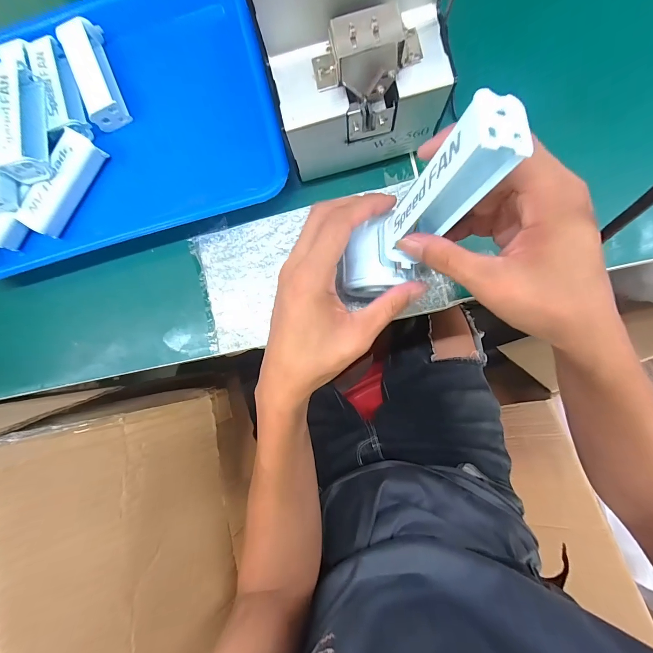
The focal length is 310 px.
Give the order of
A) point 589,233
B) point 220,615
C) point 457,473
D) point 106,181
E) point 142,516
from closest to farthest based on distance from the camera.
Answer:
1. point 589,233
2. point 142,516
3. point 220,615
4. point 106,181
5. point 457,473

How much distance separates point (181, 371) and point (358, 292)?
96.6cm

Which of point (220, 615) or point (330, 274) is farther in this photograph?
point (220, 615)

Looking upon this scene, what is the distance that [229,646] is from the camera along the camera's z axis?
24.2cm

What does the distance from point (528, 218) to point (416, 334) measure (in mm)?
360

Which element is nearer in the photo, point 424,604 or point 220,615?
point 424,604

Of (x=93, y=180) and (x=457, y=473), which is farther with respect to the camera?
(x=457, y=473)

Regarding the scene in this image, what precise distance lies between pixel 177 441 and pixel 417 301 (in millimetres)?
259

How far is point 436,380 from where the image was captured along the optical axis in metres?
0.474

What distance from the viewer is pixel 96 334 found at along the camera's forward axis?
1.054 feet

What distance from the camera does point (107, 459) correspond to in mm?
251

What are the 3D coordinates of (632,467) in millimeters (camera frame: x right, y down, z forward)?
(233, 108, 241)

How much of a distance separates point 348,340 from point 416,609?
0.767ft

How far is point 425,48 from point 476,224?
12.5cm

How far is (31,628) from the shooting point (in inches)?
7.97

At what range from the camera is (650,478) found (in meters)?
0.235

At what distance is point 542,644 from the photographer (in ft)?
0.673

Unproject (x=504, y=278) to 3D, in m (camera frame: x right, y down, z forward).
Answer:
(0.102, -0.027, 0.180)

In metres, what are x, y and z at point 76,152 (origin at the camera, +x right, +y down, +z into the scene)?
(-0.235, -0.163, 0.290)

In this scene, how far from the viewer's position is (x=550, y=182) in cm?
15.9

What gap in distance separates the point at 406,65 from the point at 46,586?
43.1 cm

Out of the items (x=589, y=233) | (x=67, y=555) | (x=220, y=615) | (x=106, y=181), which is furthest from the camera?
(x=106, y=181)

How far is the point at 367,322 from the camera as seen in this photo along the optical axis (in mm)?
224
